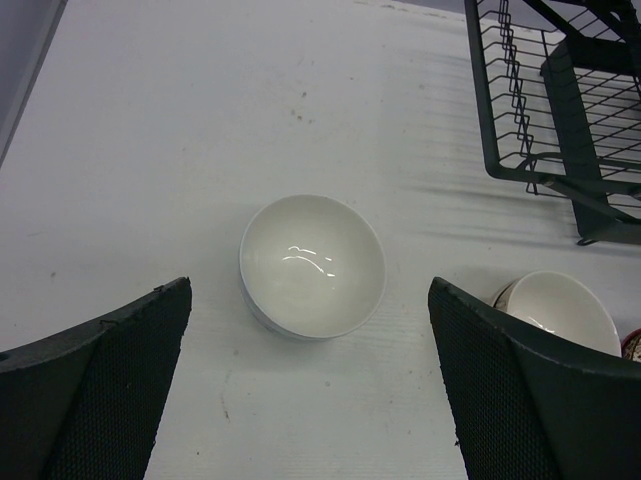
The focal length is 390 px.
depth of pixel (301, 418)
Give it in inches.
approximately 14.3 inches
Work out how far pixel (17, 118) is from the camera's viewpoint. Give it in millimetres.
approximately 429 millimetres
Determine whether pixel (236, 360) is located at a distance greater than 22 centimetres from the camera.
yep
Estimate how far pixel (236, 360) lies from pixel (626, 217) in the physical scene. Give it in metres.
approximately 0.429 metres
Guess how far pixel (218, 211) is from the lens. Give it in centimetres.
approximately 42.1 centimetres
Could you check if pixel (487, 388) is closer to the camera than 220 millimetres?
yep
